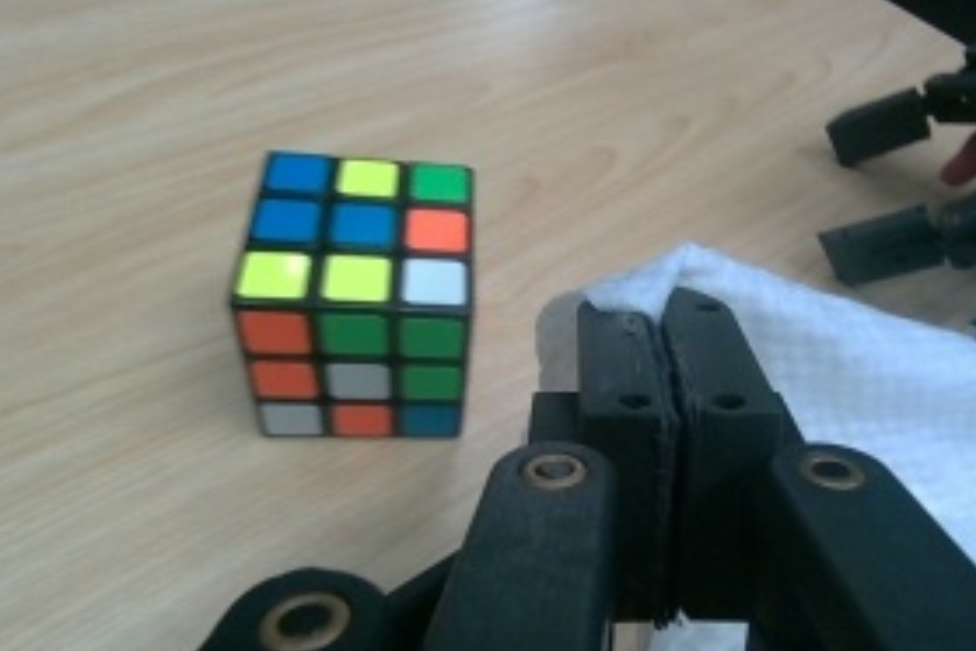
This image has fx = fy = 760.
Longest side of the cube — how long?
7.6 cm

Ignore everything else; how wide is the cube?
5.4 cm

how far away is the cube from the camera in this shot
17.9 cm

